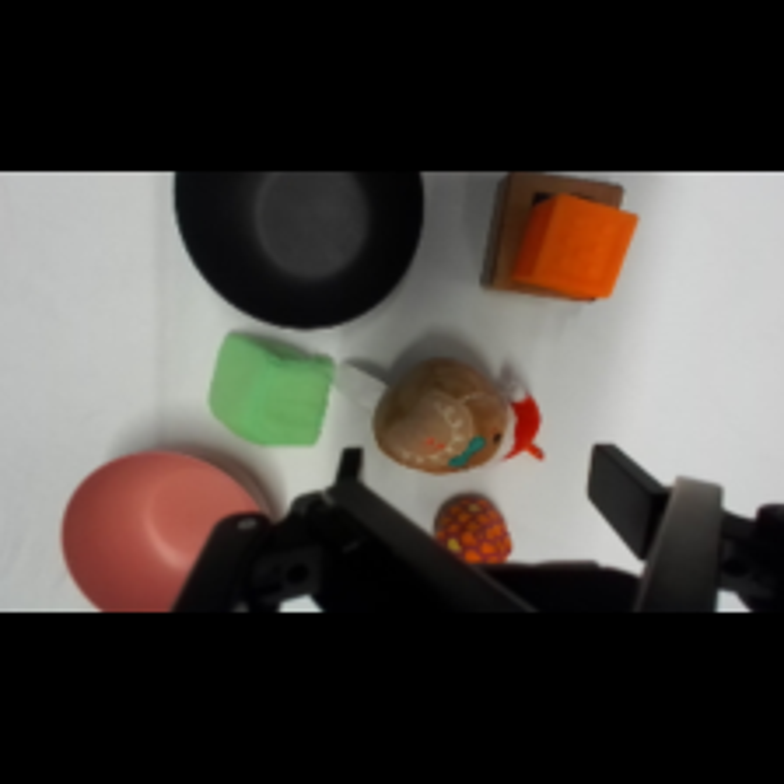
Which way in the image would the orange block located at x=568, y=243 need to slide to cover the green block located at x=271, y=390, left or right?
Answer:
left
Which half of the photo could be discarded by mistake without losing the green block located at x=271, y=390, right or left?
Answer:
right
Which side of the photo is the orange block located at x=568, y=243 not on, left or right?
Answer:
left
